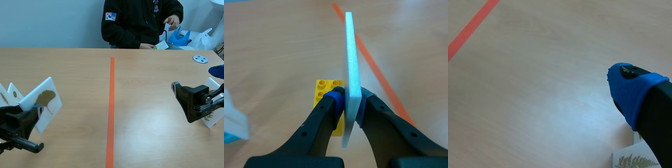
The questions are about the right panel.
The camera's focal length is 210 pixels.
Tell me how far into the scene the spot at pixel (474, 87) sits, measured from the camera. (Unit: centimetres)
33.0

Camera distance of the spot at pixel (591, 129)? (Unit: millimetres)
344

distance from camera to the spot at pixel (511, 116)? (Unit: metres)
0.324

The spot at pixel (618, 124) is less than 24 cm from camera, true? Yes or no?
No.

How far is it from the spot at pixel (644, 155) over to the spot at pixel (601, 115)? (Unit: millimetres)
110

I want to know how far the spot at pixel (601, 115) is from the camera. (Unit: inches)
14.1

